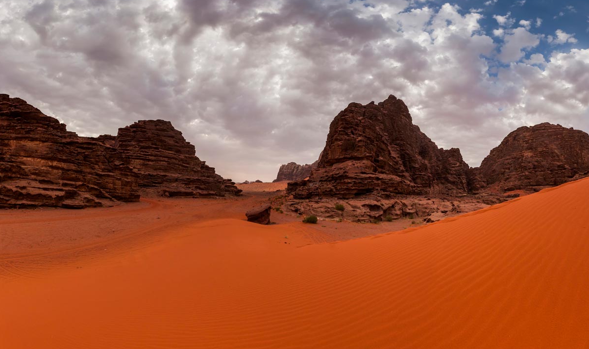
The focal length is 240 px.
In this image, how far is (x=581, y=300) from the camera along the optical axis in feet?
7.24

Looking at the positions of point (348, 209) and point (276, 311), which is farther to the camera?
point (348, 209)

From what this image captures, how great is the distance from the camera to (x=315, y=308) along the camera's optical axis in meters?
3.33

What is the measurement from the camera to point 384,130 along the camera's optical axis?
4093 cm

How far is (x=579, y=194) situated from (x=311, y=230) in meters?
10.6

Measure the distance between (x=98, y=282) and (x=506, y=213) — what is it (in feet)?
30.4

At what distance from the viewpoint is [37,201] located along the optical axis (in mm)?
15841

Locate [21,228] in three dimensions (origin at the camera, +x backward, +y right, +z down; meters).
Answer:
(-10.45, -12.13, 2.39)

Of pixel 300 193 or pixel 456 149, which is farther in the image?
pixel 456 149

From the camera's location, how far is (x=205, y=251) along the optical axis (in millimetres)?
8099

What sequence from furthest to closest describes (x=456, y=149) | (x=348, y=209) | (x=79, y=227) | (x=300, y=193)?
(x=456, y=149) → (x=300, y=193) → (x=348, y=209) → (x=79, y=227)

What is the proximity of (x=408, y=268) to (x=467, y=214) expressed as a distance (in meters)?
4.53

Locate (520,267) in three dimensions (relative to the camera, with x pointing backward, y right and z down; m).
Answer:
(-2.91, 2.76, 1.14)

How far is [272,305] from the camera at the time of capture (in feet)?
12.2

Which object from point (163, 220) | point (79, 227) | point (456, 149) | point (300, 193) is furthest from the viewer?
point (456, 149)

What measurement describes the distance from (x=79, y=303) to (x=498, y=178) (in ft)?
215

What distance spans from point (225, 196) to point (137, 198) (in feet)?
53.9

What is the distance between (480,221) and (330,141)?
2924 cm

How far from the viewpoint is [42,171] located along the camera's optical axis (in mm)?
17786

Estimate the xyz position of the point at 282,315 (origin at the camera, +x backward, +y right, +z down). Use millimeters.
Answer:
(-3335, -162, 1983)

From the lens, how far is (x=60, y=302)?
4557 millimetres

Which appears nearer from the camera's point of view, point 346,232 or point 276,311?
point 276,311

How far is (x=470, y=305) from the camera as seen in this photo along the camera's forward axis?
2583 millimetres
